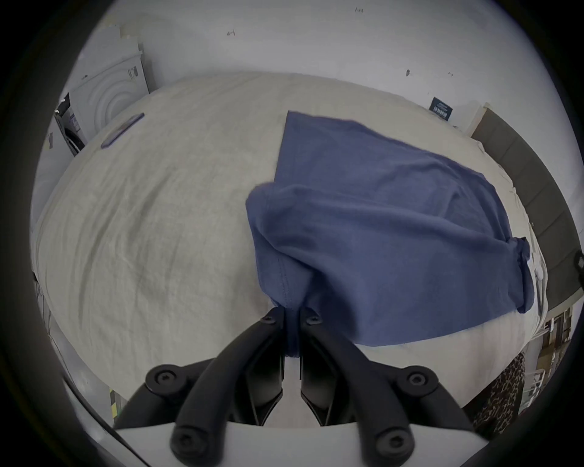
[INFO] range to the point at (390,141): 26.1 cm
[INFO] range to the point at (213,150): 20.8 cm
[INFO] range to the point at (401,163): 22.2 cm
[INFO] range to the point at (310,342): 7.1 cm
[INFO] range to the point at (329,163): 20.7 cm
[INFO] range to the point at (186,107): 30.2 cm
